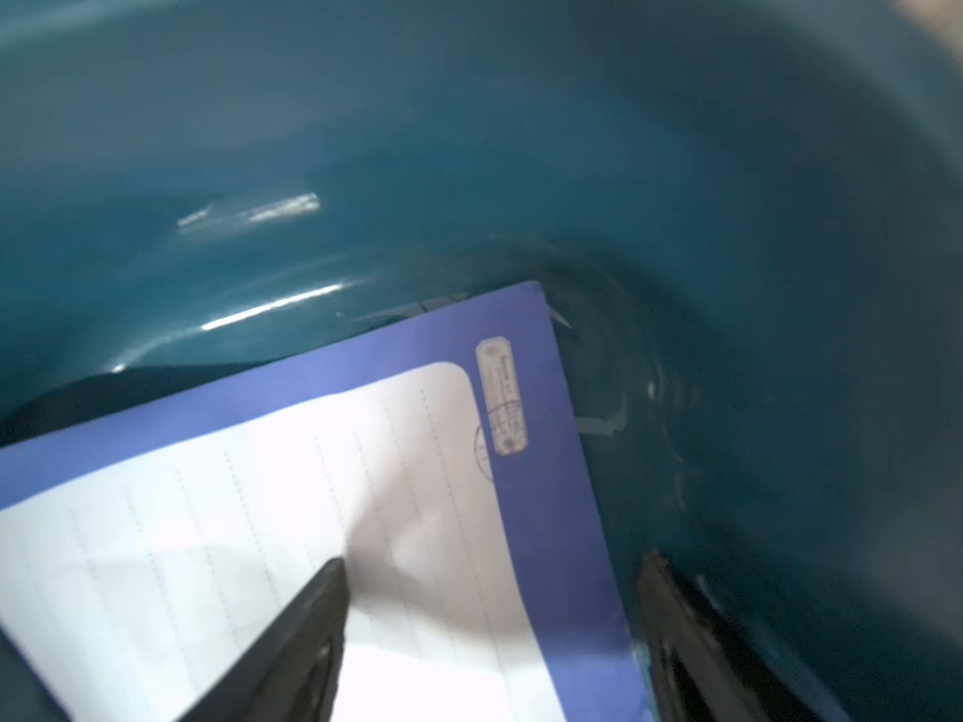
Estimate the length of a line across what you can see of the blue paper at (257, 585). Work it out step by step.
Actual span ≈ 12.3 cm
Endpoints: (17, 648), (594, 499)
Span in the image = sqrt((594 - 17)^2 + (648 - 499)^2) = 596 px
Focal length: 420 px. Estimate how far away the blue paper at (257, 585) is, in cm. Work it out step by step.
Distance = focal length * actual span / span in the image = 420 * 12.3 / 596 = 8.7 cm
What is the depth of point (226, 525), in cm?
9.1
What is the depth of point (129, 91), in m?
0.044
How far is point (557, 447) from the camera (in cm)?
9.4
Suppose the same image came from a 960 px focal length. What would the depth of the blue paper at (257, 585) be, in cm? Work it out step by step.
Distance = focal length * actual span / span in the image = 960 * 12.3 / 596 = 19.8 cm
